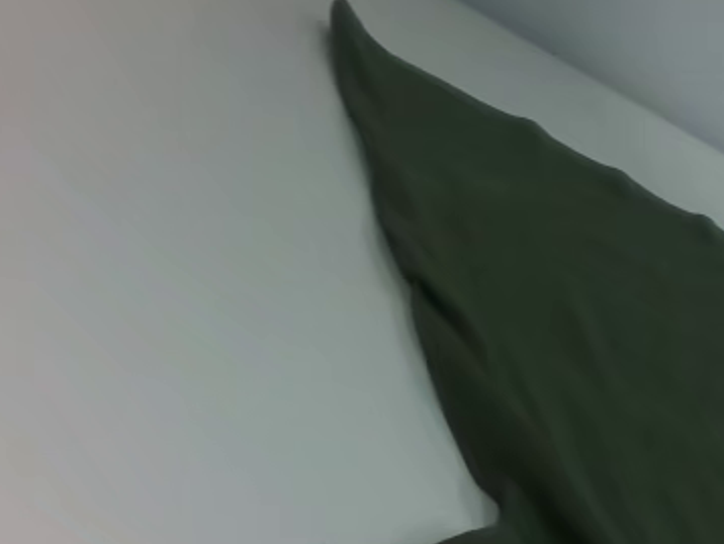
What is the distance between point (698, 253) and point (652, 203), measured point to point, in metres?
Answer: 0.050 metres
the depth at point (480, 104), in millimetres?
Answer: 696 millimetres
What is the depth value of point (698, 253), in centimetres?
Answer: 69.3 centimetres
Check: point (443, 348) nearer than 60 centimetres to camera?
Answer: yes
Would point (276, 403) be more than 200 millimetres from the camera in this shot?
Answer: yes
